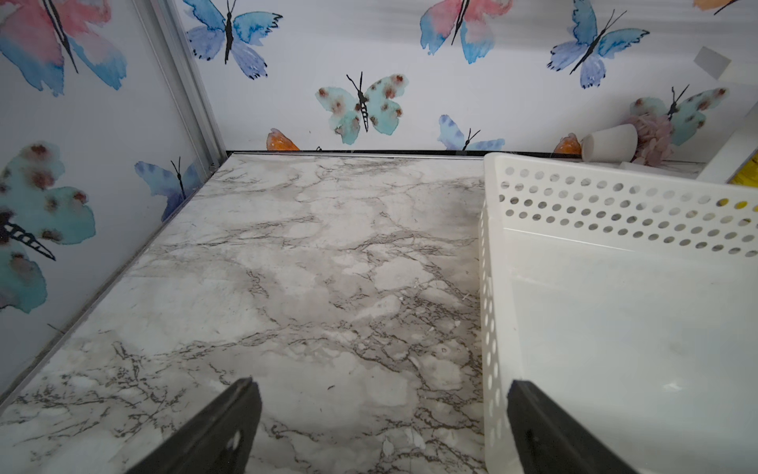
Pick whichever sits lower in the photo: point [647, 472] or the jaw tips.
In the photo, point [647, 472] appears lower than the jaw tips.
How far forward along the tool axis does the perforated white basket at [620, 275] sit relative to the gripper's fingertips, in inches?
Approx. 6.1 inches.
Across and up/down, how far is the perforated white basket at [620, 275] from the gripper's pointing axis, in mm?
You'd move 231 millimeters to the right and 56 millimeters down.
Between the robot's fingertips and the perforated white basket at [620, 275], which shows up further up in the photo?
The perforated white basket at [620, 275] is further up in the photo.
